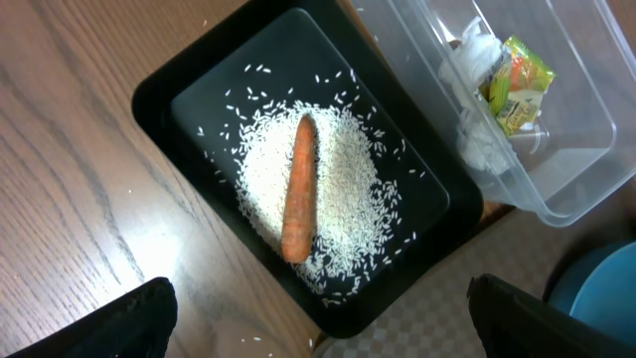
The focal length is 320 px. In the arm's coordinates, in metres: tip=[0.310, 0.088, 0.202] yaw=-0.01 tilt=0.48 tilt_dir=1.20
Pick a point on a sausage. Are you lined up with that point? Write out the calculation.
Sausage: at (299, 189)
Spot straight below the gripper: (278, 213)
Offset right in the picture ≈ 0.018 m
Offset up in the picture ≈ 0.022 m
Picture right, in the arm's axes = (cos(yaw), sin(yaw)) = (cos(-0.01), sin(-0.01)) = (1.000, -0.010)
Picture up, in the arm's axes = (-sin(yaw), cos(yaw)) = (0.010, 1.000)
Move = offset right × picture right + offset up × picture up = 0.018 × (1.000, -0.010) + 0.022 × (0.010, 1.000) = (0.018, 0.022) m
New position = tip + move = (0.310, 0.088) + (0.018, 0.022) = (0.328, 0.110) m
Length of the move = √(0.018² + 0.022²) = 0.028 m
Lined up (within 0.02 m)? 0.028 ≥ 0.02, so no
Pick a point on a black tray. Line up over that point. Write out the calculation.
Black tray: at (199, 75)
Spot straight below the gripper: (278, 213)
Offset right in the picture ≈ -0.071 m
Offset up in the picture ≈ 0.122 m
Picture right, in the arm's axes = (cos(yaw), sin(yaw)) = (cos(-0.01), sin(-0.01)) = (1.000, -0.010)
Picture up, in the arm's axes = (-sin(yaw), cos(yaw)) = (0.010, 1.000)
Move = offset right × picture right + offset up × picture up = -0.071 × (1.000, -0.010) + 0.122 × (0.010, 1.000) = (-0.070, 0.123) m
New position = tip + move = (0.310, 0.088) + (-0.070, 0.123) = (0.240, 0.211) m
Length of the move = √((-0.070)² + 0.123²) = 0.142 m
Lined up before moving (within 0.02 m)? 0.142 ≥ 0.02, so no
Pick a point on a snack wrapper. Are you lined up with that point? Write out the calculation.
Snack wrapper: at (517, 85)
Spot straight below the gripper: (278, 213)
Offset right in the picture ≈ 0.199 m
Offset up in the picture ≈ 0.115 m
Picture right, in the arm's axes = (cos(yaw), sin(yaw)) = (cos(-0.01), sin(-0.01)) = (1.000, -0.010)
Picture up, in the arm's axes = (-sin(yaw), cos(yaw)) = (0.010, 1.000)
Move = offset right × picture right + offset up × picture up = 0.199 × (1.000, -0.010) + 0.115 × (0.010, 1.000) = (0.200, 0.113) m
New position = tip + move = (0.310, 0.088) + (0.200, 0.113) = (0.510, 0.201) m
Length of the move = √(0.200² + 0.113²) = 0.230 m
Lined up (within 0.02 m)? 0.230 ≥ 0.02, so no
